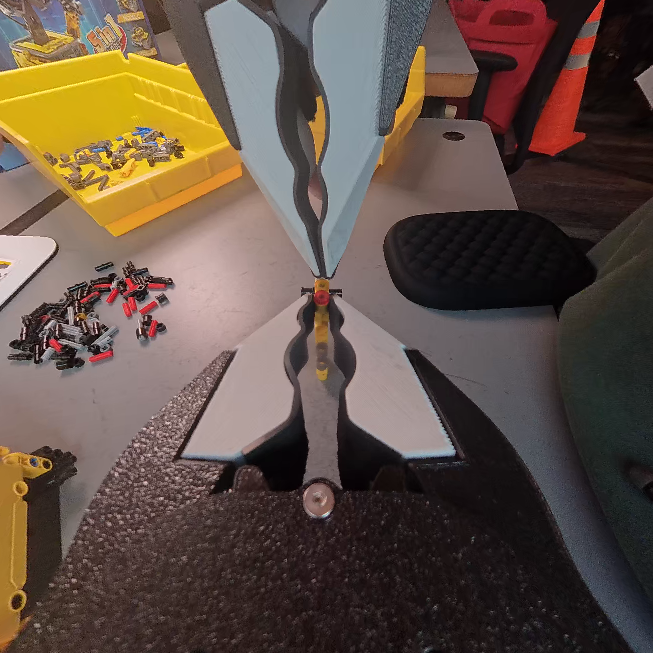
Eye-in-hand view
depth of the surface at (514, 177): 183.1 cm
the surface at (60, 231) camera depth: 32.6 cm
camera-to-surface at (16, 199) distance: 36.9 cm
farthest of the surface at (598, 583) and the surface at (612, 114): the surface at (612, 114)
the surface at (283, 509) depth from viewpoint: 5.1 cm
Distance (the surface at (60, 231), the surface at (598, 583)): 55.0 cm
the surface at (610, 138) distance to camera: 213.8 cm
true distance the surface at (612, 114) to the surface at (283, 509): 392.6 cm
